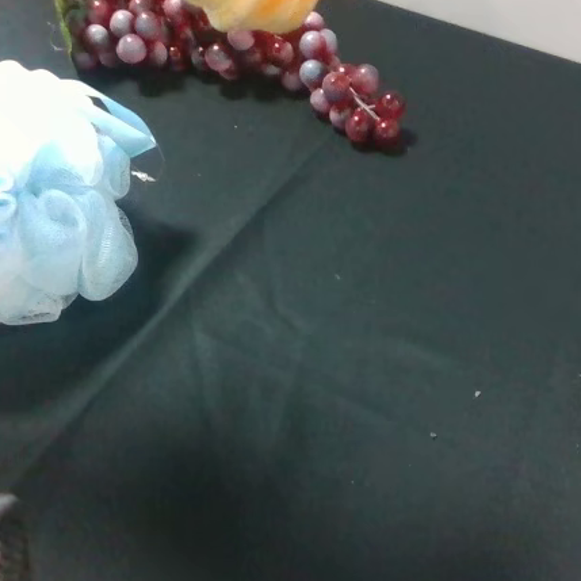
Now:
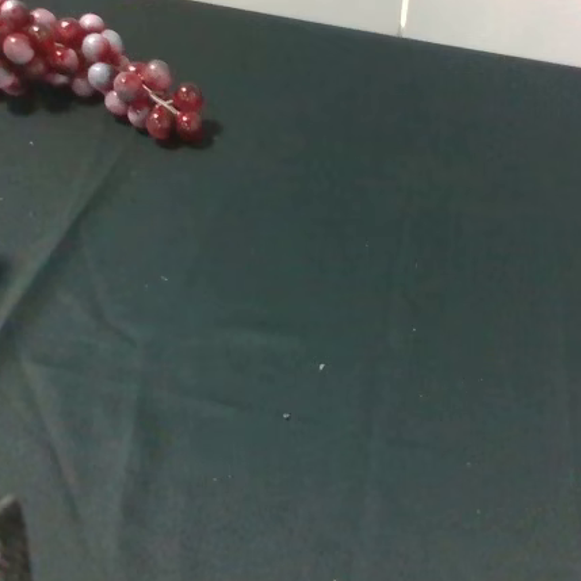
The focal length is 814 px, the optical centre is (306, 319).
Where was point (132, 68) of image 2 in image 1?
[341, 69]
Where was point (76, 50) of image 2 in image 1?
[293, 45]
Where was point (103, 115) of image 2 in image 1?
[306, 111]
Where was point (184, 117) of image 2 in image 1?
[383, 123]
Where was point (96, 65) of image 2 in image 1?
[309, 62]
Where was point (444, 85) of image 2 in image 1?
out of view
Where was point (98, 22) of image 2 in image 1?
[318, 20]
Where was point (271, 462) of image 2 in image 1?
[410, 478]
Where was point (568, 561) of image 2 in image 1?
out of view
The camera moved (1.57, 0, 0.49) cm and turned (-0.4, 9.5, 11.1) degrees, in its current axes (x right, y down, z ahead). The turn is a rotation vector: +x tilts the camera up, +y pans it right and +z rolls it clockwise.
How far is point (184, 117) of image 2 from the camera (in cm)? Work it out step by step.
Same point in image 1: (383, 123)
Lens distortion: small
Corrected for the turn = (383, 123) rotated by (0.4, -9.5, -11.1) degrees = (209, 118)
Disparity in x = 209 - 184 = 25 px
Pixels from centre = 209 - 306 = -97 px
Depth = (focal length * move right - pixels from centre * move ahead) / disparity = (814 * 1.57 - (-97) * 0.49) / 25 = (1277.98 - (-47.53)) / 25 = 1325.51 / 25 = 53.0 cm
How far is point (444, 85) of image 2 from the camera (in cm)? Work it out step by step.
Same point in image 1: out of view, so can't triangulate
Depth by eye ≈ 60.1 cm
